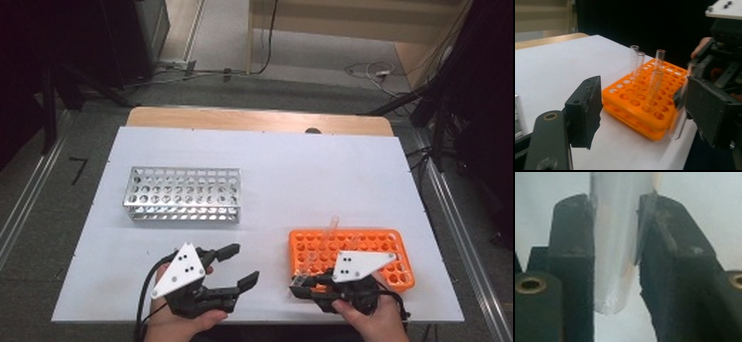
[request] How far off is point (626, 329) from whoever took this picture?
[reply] About 7.8 in.
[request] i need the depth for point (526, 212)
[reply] It's roughly 9.6 in from the lens.
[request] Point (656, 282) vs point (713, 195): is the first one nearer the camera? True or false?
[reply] True.
